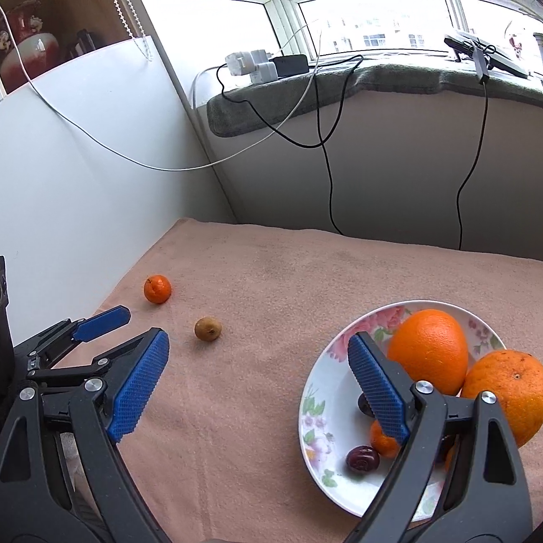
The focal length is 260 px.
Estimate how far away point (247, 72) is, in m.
0.367
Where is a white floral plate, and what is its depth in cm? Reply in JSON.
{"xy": [332, 425], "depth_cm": 15.7}
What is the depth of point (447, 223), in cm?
33.8
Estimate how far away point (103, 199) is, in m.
0.354
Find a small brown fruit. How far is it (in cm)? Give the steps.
Location: (209, 328)
Endpoints: (194, 329), (222, 329)
Apparent size = 222 − 194 = 28 px
Actual size ≈ 3.0 cm
Distance = focal length × actual size / apparent size = 260 × 3.0 / 28 = 27.9 cm
